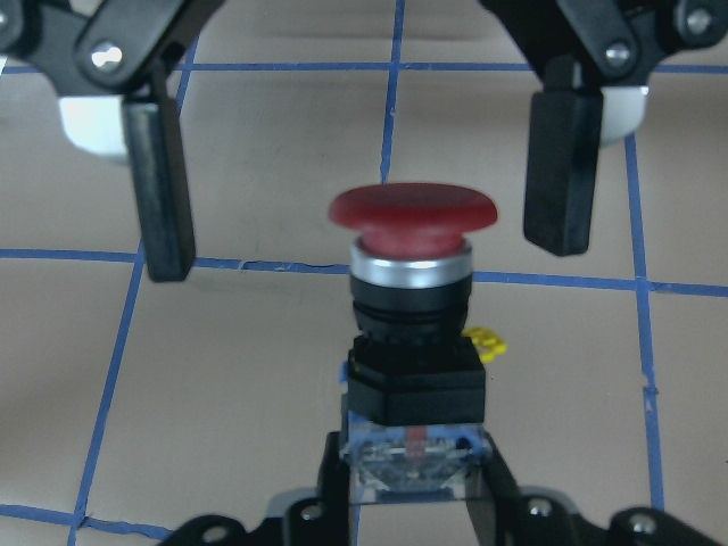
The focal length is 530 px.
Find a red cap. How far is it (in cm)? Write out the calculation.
Location: (413, 221)
Endpoints: (332, 221), (495, 221)
Span in pixels = 495 - 332 = 163 px
Actual span ≈ 3.9 cm
Depth = focal length · actual span / span in pixels = 530 · 3.9 / 163 = 12.7 cm
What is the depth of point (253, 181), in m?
0.55
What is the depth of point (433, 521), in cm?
12.2
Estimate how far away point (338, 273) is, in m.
0.50
